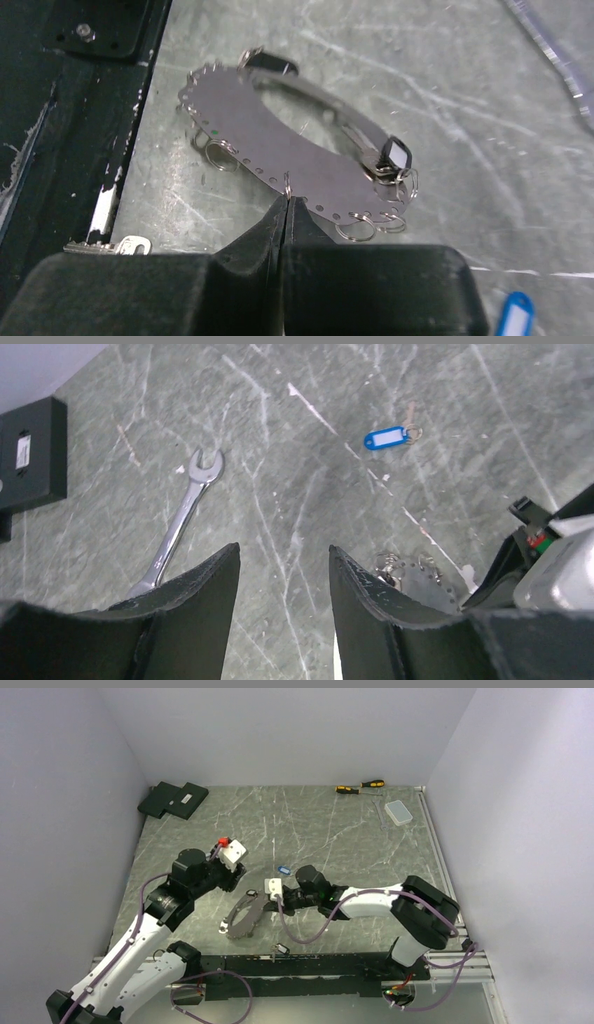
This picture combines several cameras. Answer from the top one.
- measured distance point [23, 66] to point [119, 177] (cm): 11.8
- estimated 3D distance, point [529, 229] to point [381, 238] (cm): 12.8
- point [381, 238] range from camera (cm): 22.6
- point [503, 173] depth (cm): 25.7
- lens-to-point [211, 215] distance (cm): 21.8
